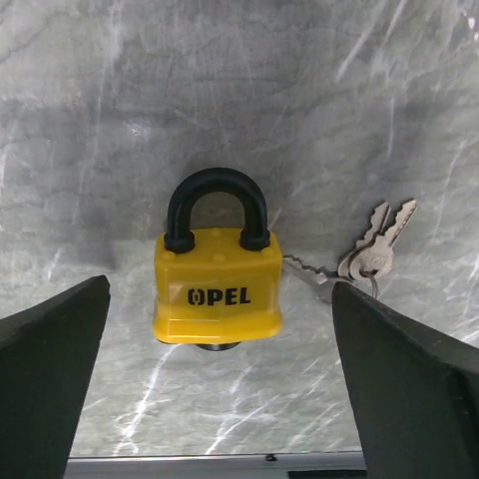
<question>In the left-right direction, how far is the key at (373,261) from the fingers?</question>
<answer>6 centimetres to the right, more or less.</answer>
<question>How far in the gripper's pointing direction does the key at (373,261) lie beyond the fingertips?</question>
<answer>Looks like 2 centimetres.</answer>
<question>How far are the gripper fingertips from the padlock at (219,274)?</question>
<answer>approx 2 centimetres</answer>
